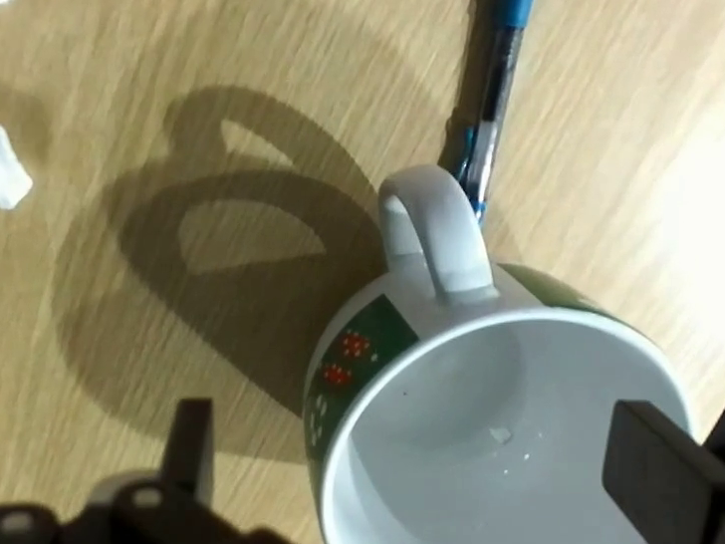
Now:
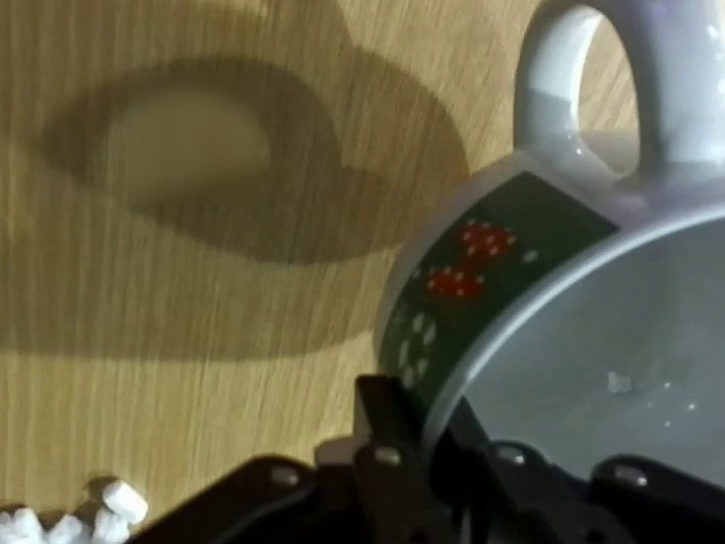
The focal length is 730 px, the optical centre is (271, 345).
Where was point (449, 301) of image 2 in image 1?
moved
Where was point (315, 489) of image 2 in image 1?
on the gripper
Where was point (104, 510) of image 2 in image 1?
out of view
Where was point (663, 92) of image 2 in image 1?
moved
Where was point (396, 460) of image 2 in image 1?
on the gripper
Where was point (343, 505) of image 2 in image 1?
on the gripper
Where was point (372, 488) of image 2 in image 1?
on the gripper
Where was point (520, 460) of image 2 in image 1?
on the gripper
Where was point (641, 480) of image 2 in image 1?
on the gripper
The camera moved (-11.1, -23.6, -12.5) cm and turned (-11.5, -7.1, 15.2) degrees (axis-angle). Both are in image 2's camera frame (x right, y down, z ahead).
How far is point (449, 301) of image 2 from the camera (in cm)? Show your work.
Same point in image 1: it moved, so can't triangulate
Depth ≈ 14.9 cm
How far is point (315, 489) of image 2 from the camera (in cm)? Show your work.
Same point in image 1: it moves with the camera, so can't triangulate
Depth ≈ 11.8 cm
